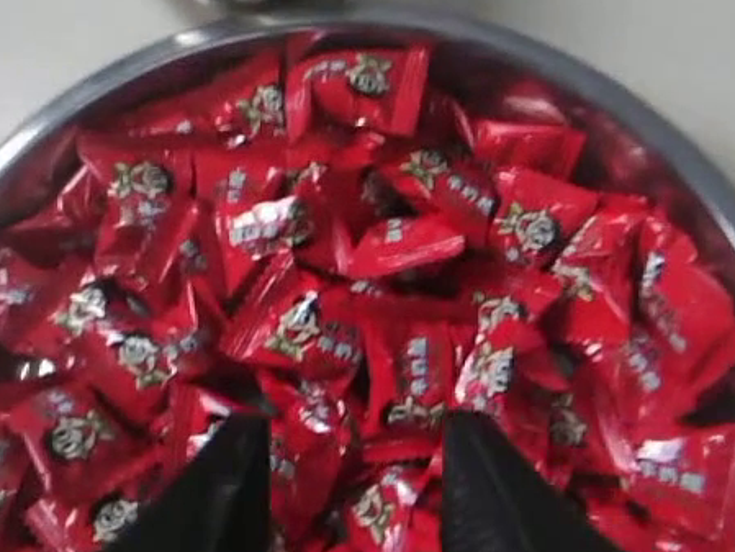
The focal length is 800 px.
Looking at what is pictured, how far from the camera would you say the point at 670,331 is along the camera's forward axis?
0.195 metres

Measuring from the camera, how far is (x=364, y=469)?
20.1 centimetres

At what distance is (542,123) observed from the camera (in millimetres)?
221

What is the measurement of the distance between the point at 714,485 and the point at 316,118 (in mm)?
135

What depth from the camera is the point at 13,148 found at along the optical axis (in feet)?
0.730

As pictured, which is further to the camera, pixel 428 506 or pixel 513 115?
pixel 513 115

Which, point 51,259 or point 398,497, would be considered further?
point 51,259

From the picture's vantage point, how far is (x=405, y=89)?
0.707 feet

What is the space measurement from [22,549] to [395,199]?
0.130 meters

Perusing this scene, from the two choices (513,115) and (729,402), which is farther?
(513,115)

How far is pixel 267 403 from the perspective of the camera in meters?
0.207

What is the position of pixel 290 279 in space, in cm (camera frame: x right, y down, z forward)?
(-1.9, 0.1, 20.3)

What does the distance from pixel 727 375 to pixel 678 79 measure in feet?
0.322

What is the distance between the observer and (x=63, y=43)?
27.9cm

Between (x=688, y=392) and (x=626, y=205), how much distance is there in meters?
0.049

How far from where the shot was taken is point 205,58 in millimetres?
229

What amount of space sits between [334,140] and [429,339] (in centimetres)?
6.2

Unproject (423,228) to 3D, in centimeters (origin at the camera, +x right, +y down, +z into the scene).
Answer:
(1.5, -1.2, 21.0)

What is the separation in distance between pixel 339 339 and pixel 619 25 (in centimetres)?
13.8

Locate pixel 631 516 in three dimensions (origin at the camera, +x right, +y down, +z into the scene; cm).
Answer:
(6.2, 5.7, 19.4)

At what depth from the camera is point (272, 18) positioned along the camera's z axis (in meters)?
0.228
